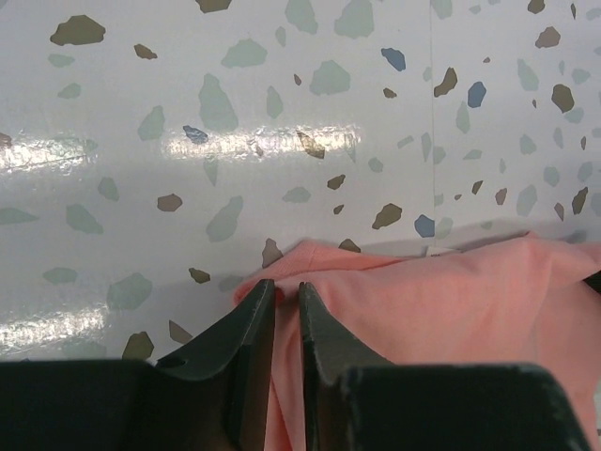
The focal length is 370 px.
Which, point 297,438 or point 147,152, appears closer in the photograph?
point 147,152

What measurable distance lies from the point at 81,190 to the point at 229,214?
0.061m

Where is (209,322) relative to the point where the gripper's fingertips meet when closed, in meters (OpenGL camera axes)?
(-0.037, -0.020, -0.023)

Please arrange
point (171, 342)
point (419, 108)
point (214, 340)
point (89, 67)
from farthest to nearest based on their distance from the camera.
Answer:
point (419, 108)
point (171, 342)
point (89, 67)
point (214, 340)

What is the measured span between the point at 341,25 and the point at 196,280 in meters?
0.139

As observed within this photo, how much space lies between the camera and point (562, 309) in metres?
0.237

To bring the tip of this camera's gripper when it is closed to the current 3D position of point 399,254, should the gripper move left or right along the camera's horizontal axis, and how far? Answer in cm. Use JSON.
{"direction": "right", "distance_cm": 6.0}

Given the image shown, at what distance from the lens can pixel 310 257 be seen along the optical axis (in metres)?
0.179

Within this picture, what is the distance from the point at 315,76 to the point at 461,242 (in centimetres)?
12.7

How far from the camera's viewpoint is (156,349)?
165 millimetres

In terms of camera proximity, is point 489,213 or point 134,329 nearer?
point 134,329

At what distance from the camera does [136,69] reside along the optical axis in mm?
149

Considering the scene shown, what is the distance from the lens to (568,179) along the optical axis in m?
0.242

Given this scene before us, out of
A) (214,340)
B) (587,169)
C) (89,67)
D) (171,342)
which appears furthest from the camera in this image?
(587,169)

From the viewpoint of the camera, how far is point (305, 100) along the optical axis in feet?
0.573

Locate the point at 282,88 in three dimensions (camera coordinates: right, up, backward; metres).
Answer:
(-0.011, 0.065, -0.170)

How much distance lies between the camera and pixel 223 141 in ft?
0.539

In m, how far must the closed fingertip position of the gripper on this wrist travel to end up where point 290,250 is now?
0.035

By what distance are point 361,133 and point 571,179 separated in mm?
161

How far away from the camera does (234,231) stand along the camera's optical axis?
0.170 meters

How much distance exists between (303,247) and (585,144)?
0.210 m

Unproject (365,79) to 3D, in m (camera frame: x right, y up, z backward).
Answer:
(0.030, 0.075, -0.184)

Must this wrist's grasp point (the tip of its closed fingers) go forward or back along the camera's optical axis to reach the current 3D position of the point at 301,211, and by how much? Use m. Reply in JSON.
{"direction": "forward", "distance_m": 0.032}

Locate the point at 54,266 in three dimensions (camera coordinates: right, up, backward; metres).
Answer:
(-0.102, -0.015, -0.147)

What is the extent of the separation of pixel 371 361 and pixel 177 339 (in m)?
0.121

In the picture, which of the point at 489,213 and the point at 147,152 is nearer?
the point at 147,152

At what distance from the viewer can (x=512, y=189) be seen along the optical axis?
0.226m
